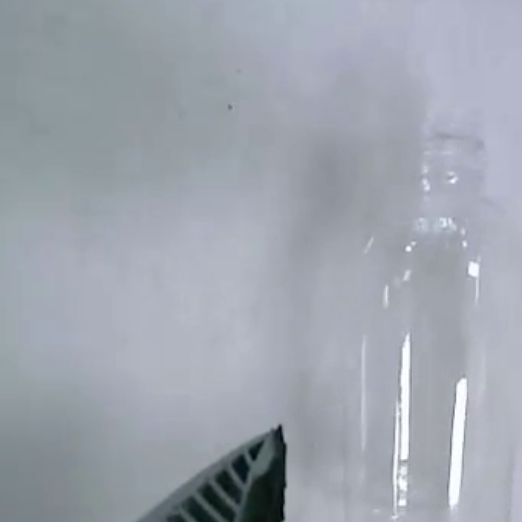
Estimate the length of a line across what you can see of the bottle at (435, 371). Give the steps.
Physical size: about 4.3 cm
Edge pixels: (354, 365), (516, 378)
Size in pixels = sqrt((516 - 354)^2 + (378 - 365)^2) = 163 px
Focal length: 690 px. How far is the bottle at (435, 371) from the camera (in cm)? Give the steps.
Distance = focal length * physical size / size in pixels = 690 * 4.3 / 163 = 18.2 cm
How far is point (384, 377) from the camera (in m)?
0.185
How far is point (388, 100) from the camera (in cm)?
16.4
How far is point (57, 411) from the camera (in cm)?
19.2
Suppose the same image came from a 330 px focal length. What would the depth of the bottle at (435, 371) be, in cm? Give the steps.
Distance = focal length * physical size / size in pixels = 330 * 4.3 / 163 = 8.7 cm
